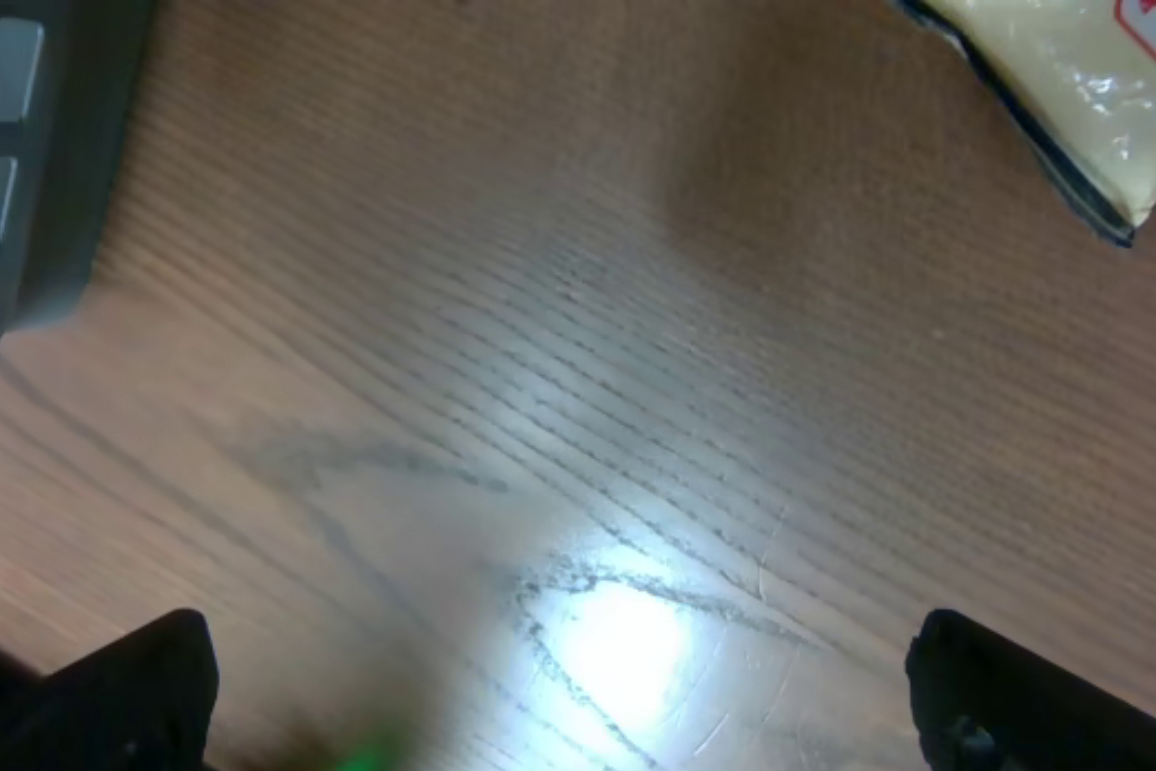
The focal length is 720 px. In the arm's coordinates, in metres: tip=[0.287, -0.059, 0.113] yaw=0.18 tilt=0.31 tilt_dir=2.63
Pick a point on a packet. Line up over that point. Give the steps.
Packet: pixel (1117, 76)
Spot straight below the gripper: (653, 407)
Offset right in the image ≈ 0.087 m
Offset up in the image ≈ 0.082 m
Image right, in the arm's axes = (cos(yaw), sin(yaw)) = (cos(0.18), sin(0.18)) = (0.984, 0.179)
Image up, in the arm's axes = (-sin(yaw), cos(yaw)) = (-0.179, 0.984)
Move = offset right × image right + offset up × image up = 0.087 × (0.984, 0.179) + 0.082 × (-0.179, 0.984) = (0.071, 0.096) m
Target = tip + move = (0.287, -0.059) + (0.071, 0.096) = (0.358, 0.037) m
Length of the move = √(0.071² + 0.096²) = 0.119 m
Lined up to begin with (within 0.02 m)? 0.119 ≥ 0.02, so no
